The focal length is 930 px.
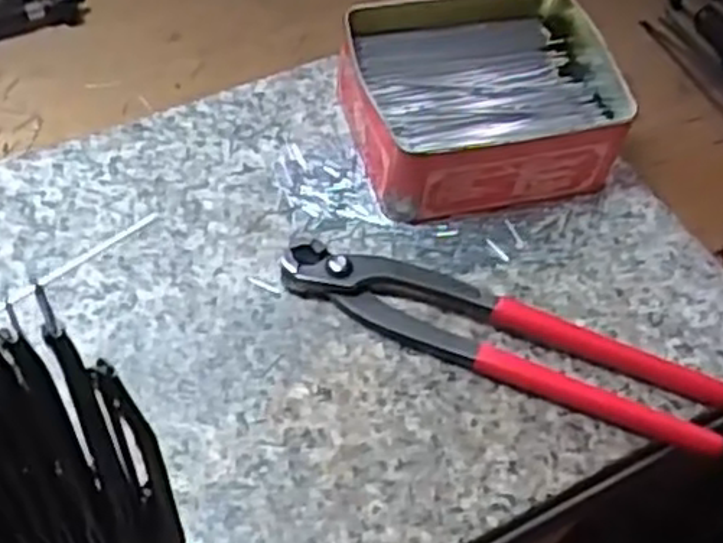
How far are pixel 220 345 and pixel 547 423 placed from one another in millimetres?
142

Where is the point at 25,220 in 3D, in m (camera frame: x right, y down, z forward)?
(-0.152, -0.023, 0.420)

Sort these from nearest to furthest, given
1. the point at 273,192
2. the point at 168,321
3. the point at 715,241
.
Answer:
1. the point at 168,321
2. the point at 273,192
3. the point at 715,241

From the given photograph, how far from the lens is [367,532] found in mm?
351

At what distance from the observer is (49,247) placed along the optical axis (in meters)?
0.413

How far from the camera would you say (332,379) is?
0.388 m

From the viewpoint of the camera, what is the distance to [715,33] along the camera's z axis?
0.571 metres

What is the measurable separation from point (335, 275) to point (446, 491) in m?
0.103

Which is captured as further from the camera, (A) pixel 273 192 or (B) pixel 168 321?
(A) pixel 273 192

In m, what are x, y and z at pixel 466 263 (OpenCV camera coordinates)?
(0.049, -0.004, 0.429)

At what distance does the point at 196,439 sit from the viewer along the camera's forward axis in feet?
1.202

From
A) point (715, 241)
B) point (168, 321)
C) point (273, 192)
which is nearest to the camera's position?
point (168, 321)

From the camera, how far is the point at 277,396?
38.1cm

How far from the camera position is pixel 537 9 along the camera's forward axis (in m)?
0.483

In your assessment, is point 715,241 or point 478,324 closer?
point 478,324

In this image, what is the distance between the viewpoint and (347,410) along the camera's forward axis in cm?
38.0

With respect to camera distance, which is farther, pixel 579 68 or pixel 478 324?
pixel 579 68

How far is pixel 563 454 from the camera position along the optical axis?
1.241 ft

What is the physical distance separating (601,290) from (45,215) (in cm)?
25.6

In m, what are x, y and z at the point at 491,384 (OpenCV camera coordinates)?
(0.055, 0.048, 0.394)

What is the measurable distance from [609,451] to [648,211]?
0.444 feet

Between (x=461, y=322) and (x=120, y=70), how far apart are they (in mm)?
244

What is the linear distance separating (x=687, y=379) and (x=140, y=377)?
9.12 inches
